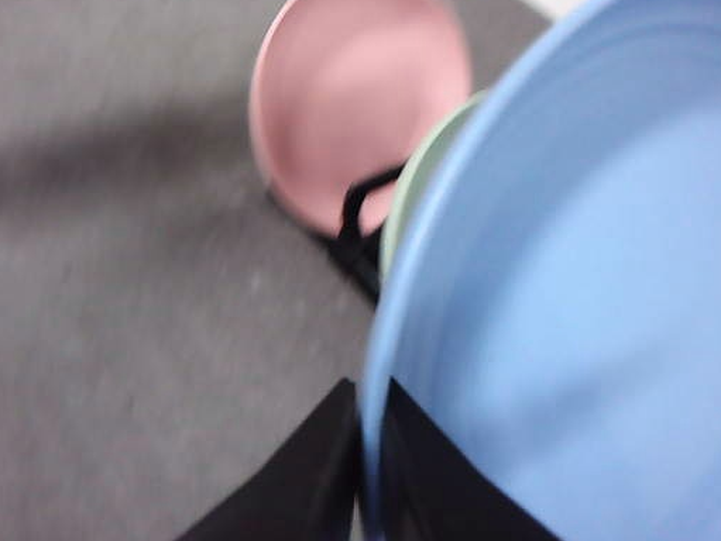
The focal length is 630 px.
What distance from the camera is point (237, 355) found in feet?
1.43

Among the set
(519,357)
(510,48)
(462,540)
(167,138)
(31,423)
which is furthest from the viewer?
(510,48)

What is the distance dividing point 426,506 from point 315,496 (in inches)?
0.55

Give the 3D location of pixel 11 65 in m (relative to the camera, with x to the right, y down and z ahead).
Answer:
(-0.304, -0.180, 0.554)

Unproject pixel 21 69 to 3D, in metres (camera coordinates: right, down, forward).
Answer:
(-0.295, -0.175, 0.552)

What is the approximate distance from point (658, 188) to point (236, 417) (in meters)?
0.32

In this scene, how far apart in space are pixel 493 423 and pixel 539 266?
1.42 inches

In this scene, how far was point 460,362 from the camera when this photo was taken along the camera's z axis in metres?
0.14

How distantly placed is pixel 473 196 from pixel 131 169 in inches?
17.39

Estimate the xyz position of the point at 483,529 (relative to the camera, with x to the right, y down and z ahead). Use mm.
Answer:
(14, 30, 74)

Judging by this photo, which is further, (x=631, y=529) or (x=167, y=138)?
(x=167, y=138)

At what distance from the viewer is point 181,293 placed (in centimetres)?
45.4

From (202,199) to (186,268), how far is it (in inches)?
2.70

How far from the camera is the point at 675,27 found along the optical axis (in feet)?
0.45

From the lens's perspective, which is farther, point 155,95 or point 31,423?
point 155,95

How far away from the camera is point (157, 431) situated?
395 millimetres

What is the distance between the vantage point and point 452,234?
0.418 feet

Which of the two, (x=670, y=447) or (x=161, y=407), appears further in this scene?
(x=161, y=407)

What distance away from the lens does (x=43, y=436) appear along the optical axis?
0.38 meters

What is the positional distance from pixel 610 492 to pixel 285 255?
0.36 meters

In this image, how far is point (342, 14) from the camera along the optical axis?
46.5 centimetres

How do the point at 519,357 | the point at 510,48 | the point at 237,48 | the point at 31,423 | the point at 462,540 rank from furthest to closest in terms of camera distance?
1. the point at 510,48
2. the point at 237,48
3. the point at 31,423
4. the point at 519,357
5. the point at 462,540

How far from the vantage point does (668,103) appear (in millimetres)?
146
